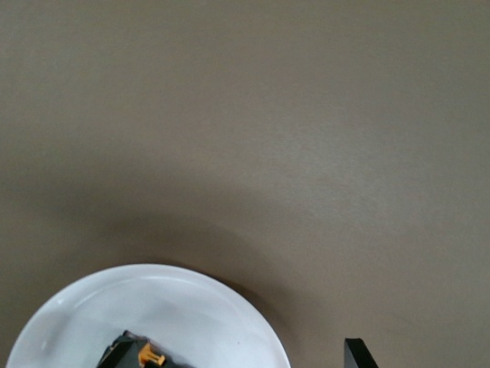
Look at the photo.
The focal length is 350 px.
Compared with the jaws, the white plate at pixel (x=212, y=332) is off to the left.
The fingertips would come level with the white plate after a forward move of 6.9 cm.
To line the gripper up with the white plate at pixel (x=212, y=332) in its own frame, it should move 2.3 cm left and 2.5 cm down.
